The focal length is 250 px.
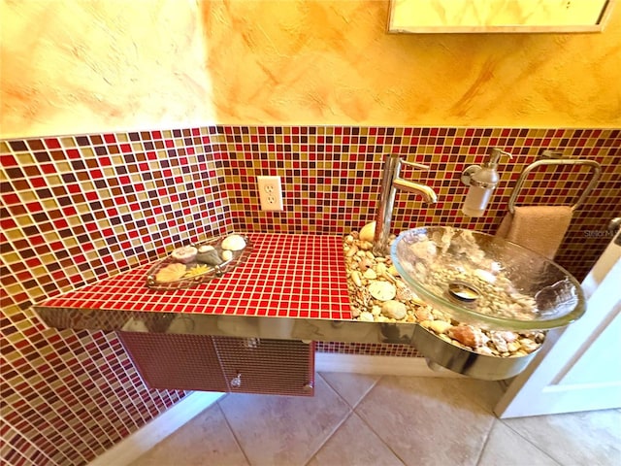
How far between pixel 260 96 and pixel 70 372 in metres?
1.01

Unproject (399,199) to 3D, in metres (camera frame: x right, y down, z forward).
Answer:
(0.32, -0.12, 0.91)

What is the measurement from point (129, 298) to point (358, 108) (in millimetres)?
858

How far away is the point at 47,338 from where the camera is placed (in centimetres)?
69

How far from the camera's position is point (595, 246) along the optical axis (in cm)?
99

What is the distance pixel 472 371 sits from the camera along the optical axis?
0.61 meters

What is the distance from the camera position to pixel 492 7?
0.64 m

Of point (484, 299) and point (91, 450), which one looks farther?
point (91, 450)

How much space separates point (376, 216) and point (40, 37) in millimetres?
911

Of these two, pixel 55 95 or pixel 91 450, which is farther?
pixel 91 450

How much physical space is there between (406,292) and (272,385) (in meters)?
0.66

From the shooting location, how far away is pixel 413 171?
2.79 feet

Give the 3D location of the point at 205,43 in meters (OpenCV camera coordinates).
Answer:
(-0.30, -0.53, 0.70)

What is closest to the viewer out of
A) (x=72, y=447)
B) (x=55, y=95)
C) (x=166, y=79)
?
(x=55, y=95)

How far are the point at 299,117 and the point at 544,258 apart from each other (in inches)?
34.4

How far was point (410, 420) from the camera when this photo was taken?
1139 millimetres

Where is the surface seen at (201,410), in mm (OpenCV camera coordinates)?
(-502, 815, 1157)

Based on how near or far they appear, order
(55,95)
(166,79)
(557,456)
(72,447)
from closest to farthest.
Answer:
(55,95) < (166,79) < (72,447) < (557,456)

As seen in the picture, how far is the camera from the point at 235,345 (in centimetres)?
86

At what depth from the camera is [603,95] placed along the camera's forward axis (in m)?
0.73

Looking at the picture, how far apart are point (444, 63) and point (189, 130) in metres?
0.76

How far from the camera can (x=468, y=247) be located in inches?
34.4
